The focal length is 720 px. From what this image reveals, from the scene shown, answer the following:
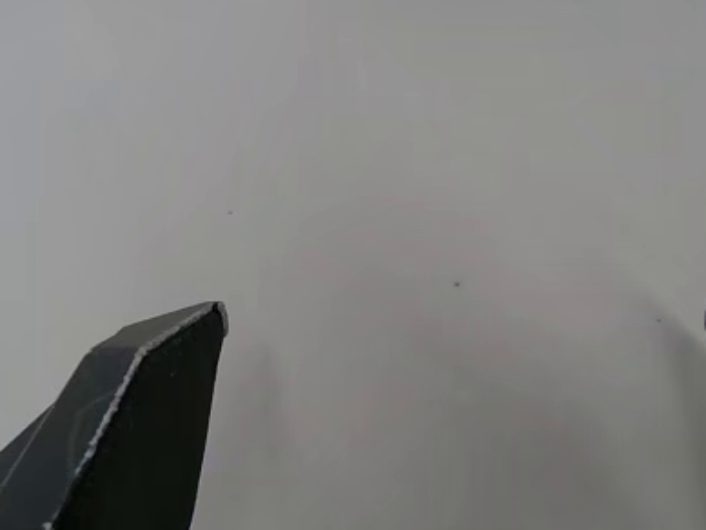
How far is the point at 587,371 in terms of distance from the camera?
4.64 inches

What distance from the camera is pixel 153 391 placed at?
7.6 centimetres

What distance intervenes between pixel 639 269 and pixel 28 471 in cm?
10.1

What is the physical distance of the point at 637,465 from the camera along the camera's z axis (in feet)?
0.35

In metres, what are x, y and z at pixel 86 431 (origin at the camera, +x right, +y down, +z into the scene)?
(-0.024, 0.015, 0.066)

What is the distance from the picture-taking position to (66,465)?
6.3 cm

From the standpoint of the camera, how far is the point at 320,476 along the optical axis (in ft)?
0.39

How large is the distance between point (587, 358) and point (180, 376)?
6.8cm

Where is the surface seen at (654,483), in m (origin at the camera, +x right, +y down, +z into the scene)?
(0.046, 0.033, 0.106)

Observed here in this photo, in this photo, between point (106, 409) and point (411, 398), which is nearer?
point (106, 409)

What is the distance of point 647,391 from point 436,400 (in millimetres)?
35

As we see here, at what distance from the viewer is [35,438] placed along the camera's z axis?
6.6cm

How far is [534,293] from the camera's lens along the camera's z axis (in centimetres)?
12.9

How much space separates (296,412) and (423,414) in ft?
0.07

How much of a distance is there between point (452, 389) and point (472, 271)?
24 mm

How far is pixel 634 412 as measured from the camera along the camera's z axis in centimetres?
11.2

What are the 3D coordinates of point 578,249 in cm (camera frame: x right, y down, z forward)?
(4.1, -0.3, 13.0)

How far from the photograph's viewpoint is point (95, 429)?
6.5 centimetres

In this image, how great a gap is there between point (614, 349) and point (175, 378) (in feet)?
0.24
